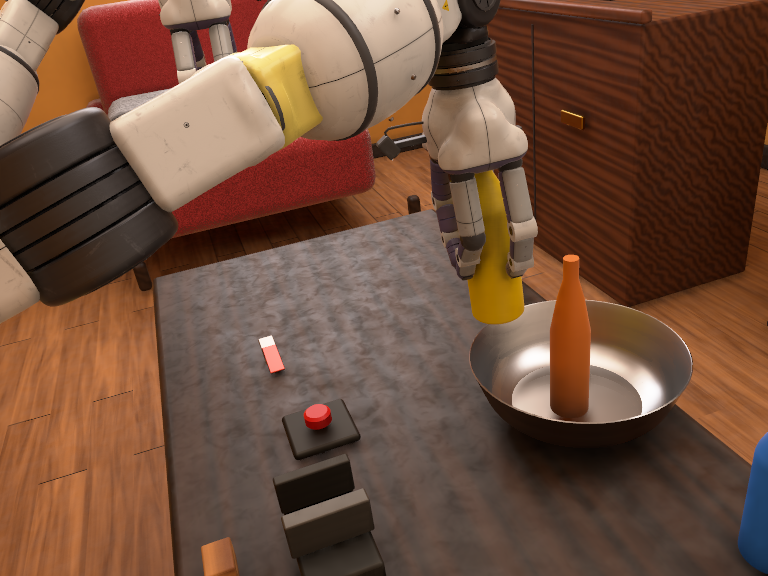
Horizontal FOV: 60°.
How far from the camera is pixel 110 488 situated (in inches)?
77.19

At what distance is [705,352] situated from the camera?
2.183 meters

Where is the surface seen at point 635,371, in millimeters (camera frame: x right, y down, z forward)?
(378, 125, 999)

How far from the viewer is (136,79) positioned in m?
3.540

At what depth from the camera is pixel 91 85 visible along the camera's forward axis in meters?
3.759

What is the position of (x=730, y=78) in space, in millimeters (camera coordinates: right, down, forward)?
(1137, -687, 2183)

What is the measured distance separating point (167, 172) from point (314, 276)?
950 mm

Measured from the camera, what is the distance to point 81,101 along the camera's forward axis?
377.6 centimetres

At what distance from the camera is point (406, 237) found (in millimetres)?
1571

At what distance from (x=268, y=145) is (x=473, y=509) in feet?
1.734

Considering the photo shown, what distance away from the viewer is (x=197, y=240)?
3.571 meters

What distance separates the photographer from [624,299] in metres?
2.459

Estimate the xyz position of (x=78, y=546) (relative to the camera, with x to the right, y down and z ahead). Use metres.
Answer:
(-0.817, 0.691, 1.779)

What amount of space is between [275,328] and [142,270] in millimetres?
1988

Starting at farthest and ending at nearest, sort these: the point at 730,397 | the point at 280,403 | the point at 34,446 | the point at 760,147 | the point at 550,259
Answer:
the point at 550,259 → the point at 760,147 → the point at 34,446 → the point at 730,397 → the point at 280,403

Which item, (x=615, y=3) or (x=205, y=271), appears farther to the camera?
(x=615, y=3)

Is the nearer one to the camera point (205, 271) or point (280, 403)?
point (280, 403)

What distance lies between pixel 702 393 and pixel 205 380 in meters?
1.543

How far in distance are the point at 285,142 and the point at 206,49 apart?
336.4 centimetres

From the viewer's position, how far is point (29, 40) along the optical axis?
4.065 feet

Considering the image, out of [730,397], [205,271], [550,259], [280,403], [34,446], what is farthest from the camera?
[550,259]

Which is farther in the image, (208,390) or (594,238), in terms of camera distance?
(594,238)

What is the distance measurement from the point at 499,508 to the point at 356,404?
0.299 meters
